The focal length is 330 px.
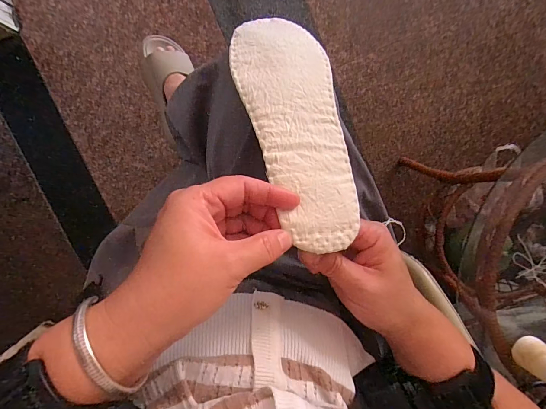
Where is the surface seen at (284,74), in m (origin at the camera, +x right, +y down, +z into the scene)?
(0.009, -0.107, 0.268)

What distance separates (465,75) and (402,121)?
0.22m

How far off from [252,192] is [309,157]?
0.06m

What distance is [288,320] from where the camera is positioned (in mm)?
267

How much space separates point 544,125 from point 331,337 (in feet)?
3.42

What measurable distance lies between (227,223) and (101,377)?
11.3cm

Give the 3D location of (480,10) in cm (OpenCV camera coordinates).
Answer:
(57.4, -53.9, 90.7)

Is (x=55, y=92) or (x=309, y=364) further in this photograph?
(x=55, y=92)

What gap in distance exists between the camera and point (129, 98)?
880mm

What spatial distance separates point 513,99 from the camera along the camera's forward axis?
950 mm

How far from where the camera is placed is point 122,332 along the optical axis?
16.5 centimetres

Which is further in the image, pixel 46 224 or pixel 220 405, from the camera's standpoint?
pixel 46 224

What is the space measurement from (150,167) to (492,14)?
1045 mm

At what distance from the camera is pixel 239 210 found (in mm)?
231

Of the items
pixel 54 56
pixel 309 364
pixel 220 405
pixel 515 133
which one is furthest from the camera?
pixel 515 133

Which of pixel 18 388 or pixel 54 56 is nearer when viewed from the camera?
pixel 18 388

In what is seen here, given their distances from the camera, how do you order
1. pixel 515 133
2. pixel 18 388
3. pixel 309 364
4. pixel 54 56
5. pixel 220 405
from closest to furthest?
pixel 18 388
pixel 220 405
pixel 309 364
pixel 54 56
pixel 515 133

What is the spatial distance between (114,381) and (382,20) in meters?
1.02

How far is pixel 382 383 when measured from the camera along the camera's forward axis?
271 mm

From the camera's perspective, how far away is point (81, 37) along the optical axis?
852mm

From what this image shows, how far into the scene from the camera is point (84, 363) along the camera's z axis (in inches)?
6.28

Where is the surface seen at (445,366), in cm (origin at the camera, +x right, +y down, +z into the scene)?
(13.1, 12.4, 24.9)

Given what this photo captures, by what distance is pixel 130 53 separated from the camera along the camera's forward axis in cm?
86.4
